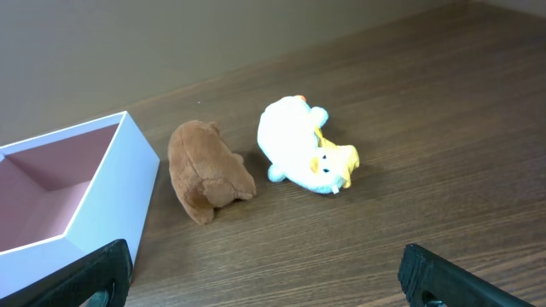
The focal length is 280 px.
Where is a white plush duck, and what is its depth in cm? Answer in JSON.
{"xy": [317, 163], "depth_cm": 27.8}
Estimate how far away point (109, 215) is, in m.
0.286
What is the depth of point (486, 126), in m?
0.320
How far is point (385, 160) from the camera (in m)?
0.317
